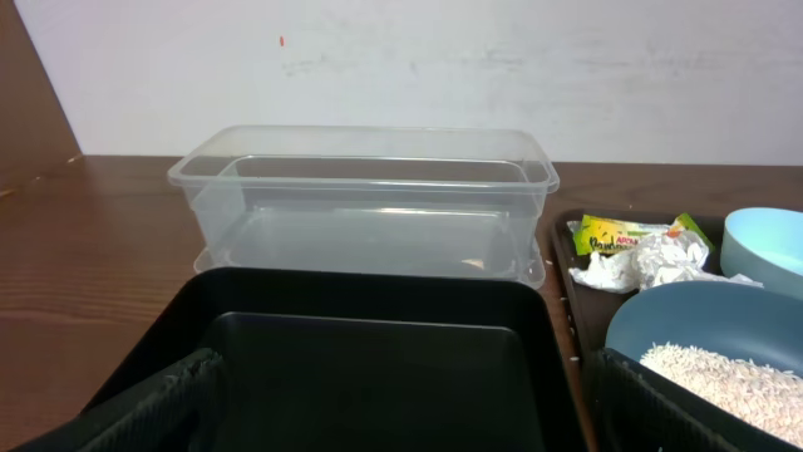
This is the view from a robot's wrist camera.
Can you tell how far the black tray @ [364, 364] is from the camera in cm?
=> 29.7
So is the black tray @ [364, 364] left of the fingers, or right of them?
=> left
